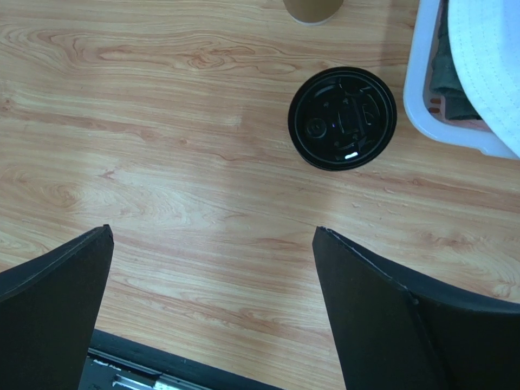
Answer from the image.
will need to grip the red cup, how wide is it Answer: Not in the image
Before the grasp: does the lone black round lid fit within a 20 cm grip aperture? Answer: Yes
